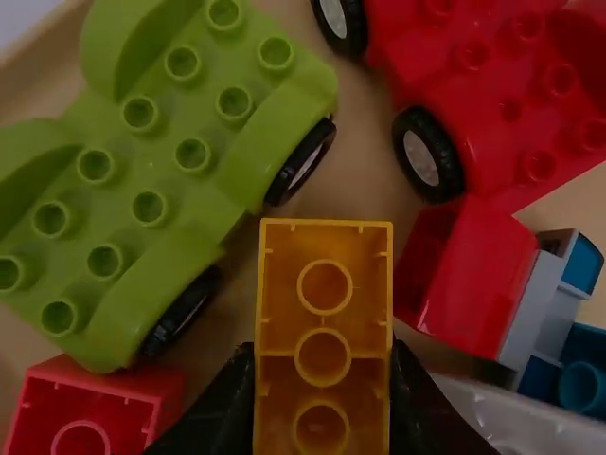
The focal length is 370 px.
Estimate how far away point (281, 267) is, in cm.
9.1
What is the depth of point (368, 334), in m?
0.089
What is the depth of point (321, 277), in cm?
8.9
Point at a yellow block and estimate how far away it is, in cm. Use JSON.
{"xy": [324, 257], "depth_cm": 9.1}
